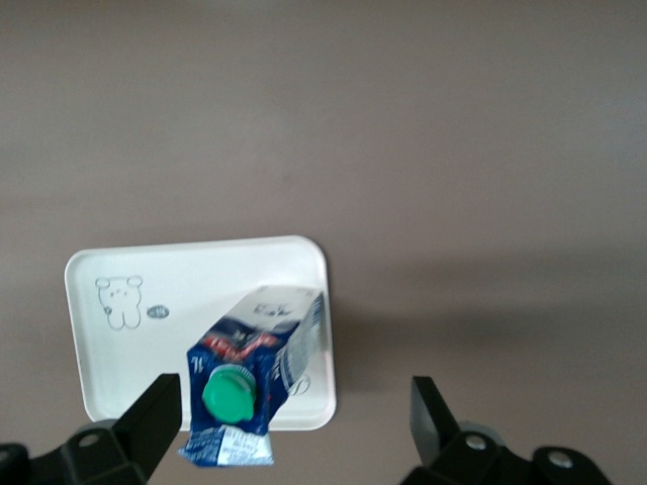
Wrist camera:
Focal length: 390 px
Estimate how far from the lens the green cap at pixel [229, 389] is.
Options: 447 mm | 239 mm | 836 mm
239 mm
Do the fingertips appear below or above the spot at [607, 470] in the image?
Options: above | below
above
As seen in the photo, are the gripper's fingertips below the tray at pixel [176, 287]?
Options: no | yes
yes
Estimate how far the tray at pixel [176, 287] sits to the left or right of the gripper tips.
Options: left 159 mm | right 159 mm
left 159 mm
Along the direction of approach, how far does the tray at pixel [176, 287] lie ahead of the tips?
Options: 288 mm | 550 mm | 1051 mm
288 mm
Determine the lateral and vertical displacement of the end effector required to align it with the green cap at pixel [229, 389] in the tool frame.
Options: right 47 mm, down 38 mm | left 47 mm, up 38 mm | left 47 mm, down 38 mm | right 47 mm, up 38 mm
left 47 mm, down 38 mm
